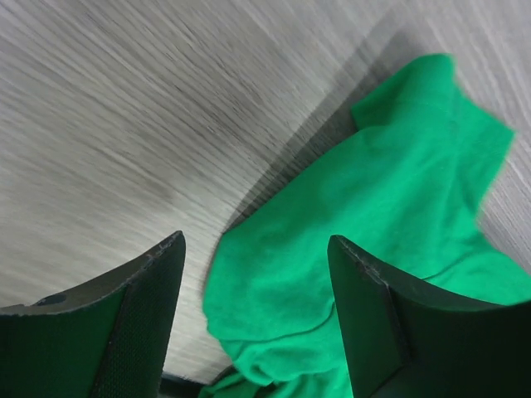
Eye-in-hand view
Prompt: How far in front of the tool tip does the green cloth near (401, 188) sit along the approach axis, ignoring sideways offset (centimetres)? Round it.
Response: 2

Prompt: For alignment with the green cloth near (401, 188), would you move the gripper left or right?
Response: right

